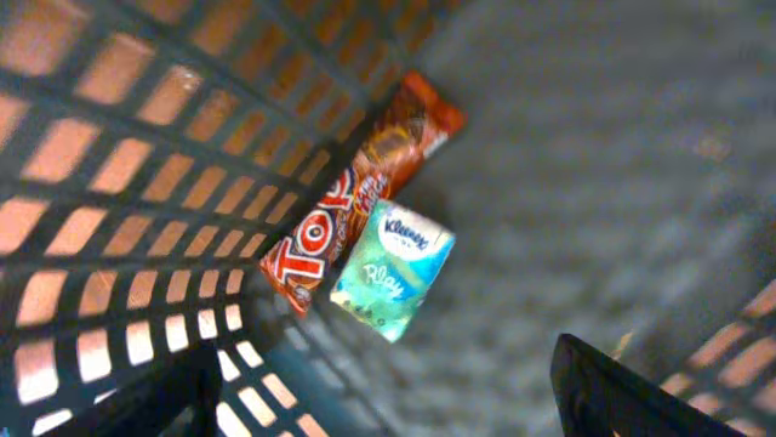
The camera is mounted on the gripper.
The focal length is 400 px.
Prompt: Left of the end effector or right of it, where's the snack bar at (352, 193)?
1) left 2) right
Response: 1

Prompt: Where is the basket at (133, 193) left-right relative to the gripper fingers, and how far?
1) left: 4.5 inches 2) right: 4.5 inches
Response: 1

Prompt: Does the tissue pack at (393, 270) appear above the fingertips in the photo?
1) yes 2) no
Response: 1

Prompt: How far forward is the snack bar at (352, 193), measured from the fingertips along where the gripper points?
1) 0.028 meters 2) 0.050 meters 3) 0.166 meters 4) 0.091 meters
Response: 3

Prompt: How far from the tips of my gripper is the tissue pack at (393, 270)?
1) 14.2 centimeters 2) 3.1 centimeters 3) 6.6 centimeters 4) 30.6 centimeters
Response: 1

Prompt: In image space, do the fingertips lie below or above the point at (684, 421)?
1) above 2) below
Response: 1

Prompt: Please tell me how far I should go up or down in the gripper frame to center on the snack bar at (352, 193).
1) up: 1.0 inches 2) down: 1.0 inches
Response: 2

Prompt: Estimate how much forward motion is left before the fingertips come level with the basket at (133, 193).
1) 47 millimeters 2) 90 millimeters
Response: 2

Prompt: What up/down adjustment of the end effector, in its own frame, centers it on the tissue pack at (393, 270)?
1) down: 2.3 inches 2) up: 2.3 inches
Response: 1

